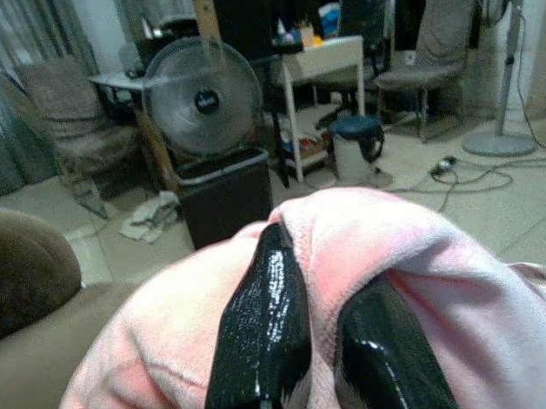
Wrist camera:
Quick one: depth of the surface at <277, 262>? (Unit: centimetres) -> About 7.2 centimetres.
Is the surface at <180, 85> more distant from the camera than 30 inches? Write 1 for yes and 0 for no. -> 1
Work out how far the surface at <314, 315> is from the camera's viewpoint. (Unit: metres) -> About 0.071 metres.
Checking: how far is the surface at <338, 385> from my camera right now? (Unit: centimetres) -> About 6.8 centimetres.
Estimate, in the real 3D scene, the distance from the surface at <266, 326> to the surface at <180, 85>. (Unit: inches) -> About 52.7 inches.
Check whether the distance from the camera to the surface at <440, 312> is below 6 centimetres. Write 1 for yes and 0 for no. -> 0
